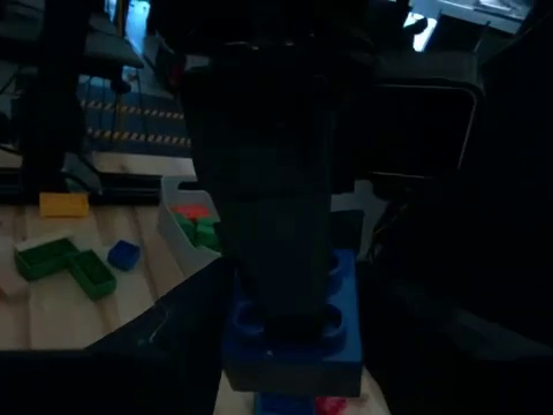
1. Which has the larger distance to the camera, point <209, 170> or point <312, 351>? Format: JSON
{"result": "point <209, 170>"}
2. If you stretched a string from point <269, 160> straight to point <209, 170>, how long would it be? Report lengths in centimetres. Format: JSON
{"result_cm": 1.7}
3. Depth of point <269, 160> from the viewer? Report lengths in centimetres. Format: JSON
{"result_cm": 10.1}
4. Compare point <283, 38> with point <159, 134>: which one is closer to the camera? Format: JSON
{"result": "point <283, 38>"}
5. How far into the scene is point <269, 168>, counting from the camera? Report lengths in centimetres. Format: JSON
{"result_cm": 10.0}
